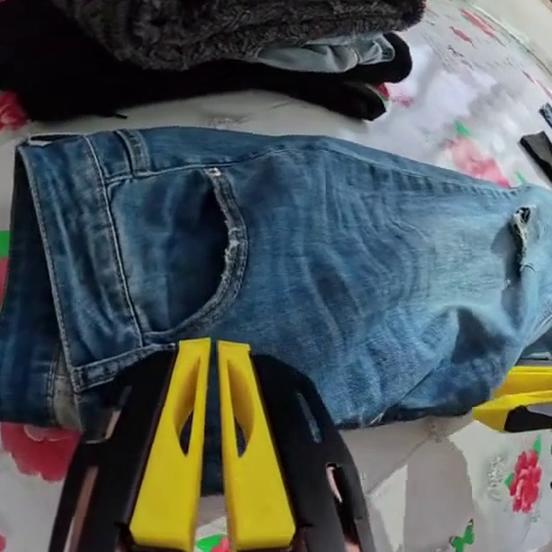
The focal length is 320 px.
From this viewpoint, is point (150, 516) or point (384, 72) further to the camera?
point (384, 72)

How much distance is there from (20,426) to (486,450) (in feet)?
1.303

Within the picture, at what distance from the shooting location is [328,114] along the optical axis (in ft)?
1.095

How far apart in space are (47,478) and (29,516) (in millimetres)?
33

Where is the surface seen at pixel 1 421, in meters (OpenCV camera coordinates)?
(-0.150, 0.074, 0.120)

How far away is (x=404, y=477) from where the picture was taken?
215 mm

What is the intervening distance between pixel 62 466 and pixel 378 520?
0.774 feet

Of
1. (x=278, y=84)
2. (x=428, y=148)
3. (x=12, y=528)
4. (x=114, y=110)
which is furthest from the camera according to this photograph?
(x=428, y=148)

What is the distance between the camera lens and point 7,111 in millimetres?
225

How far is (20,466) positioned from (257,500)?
188 mm

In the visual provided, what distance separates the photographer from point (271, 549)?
0.169 ft

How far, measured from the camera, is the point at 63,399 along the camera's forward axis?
130mm

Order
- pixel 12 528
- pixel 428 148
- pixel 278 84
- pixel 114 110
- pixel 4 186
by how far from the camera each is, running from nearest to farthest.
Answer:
1. pixel 12 528
2. pixel 4 186
3. pixel 114 110
4. pixel 278 84
5. pixel 428 148

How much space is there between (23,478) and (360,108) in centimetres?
44.7

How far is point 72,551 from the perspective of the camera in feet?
0.129

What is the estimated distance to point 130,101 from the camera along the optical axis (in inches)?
9.91

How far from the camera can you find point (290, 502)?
0.061 metres

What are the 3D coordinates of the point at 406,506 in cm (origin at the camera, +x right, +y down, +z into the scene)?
(11.5, 17.6, 20.6)

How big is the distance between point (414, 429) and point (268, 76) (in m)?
0.346

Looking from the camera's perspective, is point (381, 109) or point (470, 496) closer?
point (470, 496)

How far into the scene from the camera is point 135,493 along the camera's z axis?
55 mm

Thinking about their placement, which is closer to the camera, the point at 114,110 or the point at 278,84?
the point at 114,110

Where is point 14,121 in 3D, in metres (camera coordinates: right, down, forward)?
(-0.232, -0.161, 0.223)
